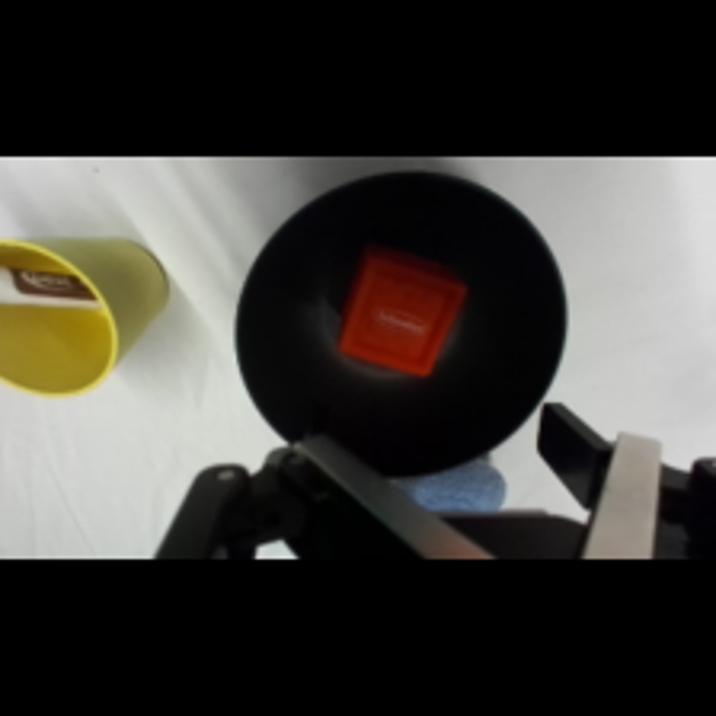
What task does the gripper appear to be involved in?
It seems to be picking up an object from a container or placing one into it.
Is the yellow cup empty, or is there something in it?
The yellow cup has a brown and white item in it.
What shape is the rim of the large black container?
Round, roughly circular
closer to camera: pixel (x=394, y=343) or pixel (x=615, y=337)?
Closer: pixel (x=394, y=343)
